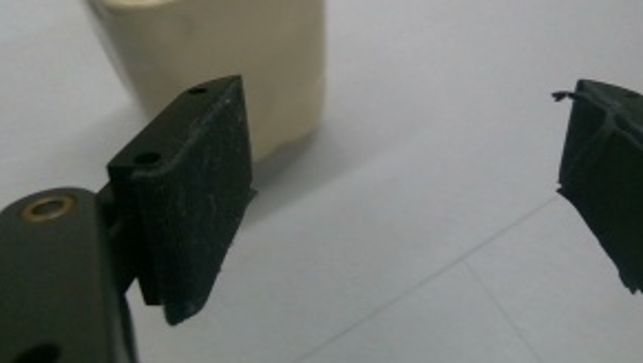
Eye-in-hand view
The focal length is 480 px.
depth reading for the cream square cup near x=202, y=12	6.1 inches
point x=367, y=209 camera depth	9.0 inches
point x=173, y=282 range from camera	3.4 inches
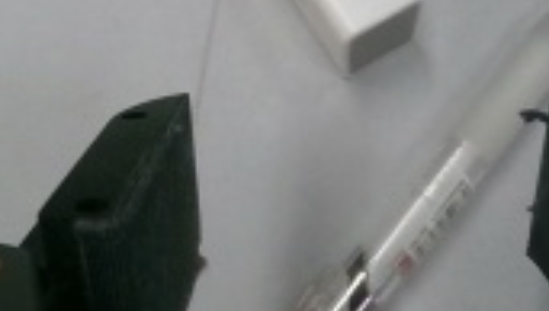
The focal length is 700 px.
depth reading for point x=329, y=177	6.0 inches
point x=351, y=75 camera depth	6.3 inches
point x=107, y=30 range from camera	6.7 inches
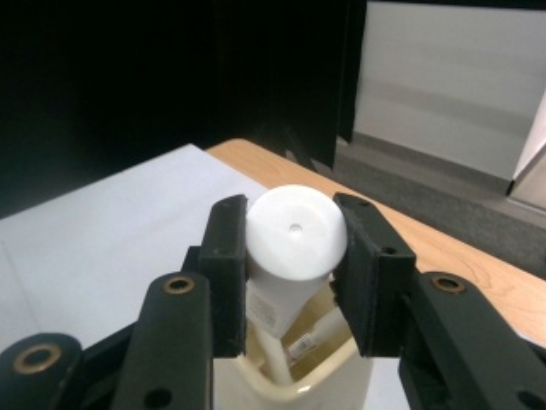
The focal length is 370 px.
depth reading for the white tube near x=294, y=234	3.7 inches
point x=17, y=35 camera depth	26.9 inches
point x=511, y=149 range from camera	58.2 inches
